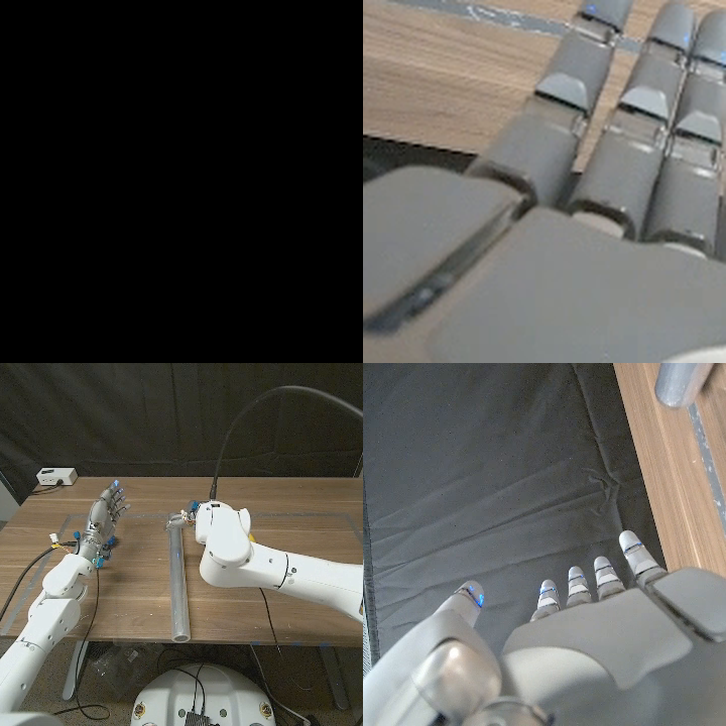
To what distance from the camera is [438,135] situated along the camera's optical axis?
56.2 centimetres

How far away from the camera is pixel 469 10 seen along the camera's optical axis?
14.29 inches

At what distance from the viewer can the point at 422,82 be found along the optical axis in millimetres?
471

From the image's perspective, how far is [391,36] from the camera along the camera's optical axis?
16.39 inches

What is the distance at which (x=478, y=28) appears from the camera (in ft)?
1.246

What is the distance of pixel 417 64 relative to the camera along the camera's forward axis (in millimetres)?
445

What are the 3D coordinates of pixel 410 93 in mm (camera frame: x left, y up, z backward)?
(101, 69, -492)

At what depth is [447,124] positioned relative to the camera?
53.3 centimetres

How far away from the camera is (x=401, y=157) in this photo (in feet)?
1.999

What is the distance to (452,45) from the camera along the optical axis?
0.408 meters
